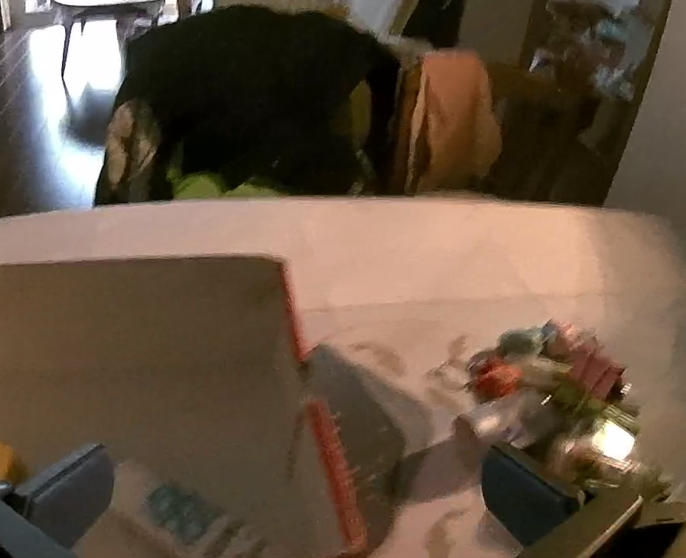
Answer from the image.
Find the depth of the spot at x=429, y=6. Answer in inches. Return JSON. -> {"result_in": 78.8}
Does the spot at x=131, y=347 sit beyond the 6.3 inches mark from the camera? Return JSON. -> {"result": true}
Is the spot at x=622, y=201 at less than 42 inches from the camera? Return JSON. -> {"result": false}
